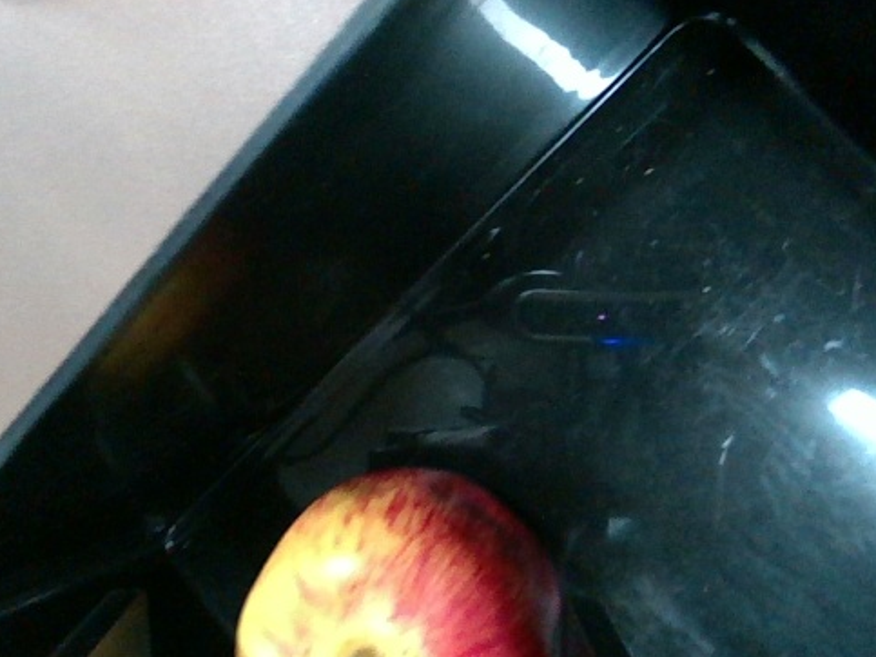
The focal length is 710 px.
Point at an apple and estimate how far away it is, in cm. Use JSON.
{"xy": [396, 628], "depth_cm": 13.4}
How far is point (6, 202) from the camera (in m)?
0.240
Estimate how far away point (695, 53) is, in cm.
17.0
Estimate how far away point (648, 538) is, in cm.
18.1
